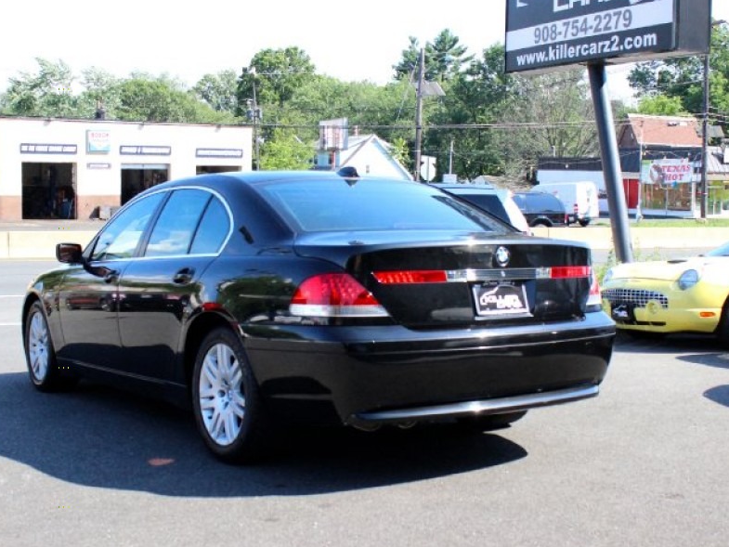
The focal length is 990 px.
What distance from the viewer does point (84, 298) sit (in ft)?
22.0

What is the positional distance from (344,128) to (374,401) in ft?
179

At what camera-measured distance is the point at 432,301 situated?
481 centimetres

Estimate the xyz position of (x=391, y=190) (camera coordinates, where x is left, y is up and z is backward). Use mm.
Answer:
(-166, 511, -6134)

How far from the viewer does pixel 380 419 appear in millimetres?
4657

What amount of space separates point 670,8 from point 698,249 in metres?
20.3

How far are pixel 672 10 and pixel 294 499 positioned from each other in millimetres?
9980

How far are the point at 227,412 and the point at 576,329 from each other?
1872 mm

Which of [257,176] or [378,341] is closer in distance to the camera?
[378,341]

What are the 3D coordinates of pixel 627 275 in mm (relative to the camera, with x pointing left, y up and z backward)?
(-2592, -18, -9842)

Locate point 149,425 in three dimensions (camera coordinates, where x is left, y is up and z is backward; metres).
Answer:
(1.37, -0.97, -6.32)

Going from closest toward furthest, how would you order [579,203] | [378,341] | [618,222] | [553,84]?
[378,341] < [618,222] < [579,203] < [553,84]

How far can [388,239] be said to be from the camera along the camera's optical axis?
16.4ft

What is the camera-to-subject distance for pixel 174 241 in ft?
19.7

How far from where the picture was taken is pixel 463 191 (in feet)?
41.7

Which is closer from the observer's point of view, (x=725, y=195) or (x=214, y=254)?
(x=214, y=254)

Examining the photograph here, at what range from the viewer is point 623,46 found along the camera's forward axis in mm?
13063

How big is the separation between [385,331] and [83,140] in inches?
2001

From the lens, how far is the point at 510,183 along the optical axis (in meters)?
76.4

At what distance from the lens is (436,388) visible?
4753 millimetres

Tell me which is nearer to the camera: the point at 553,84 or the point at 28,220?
the point at 28,220

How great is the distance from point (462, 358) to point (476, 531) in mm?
883

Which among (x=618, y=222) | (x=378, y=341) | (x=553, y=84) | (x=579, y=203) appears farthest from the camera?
(x=553, y=84)
